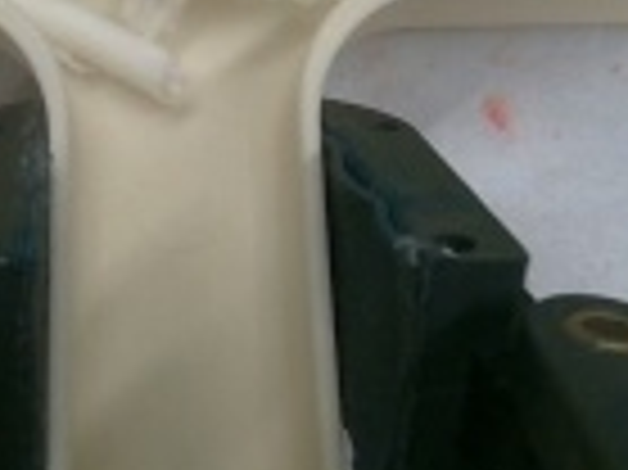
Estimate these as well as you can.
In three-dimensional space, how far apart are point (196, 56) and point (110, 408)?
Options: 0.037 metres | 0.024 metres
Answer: 0.037 metres
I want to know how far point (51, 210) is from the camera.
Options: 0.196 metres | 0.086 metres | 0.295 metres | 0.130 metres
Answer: 0.086 metres
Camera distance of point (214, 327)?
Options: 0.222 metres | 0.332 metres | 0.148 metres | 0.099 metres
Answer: 0.099 metres
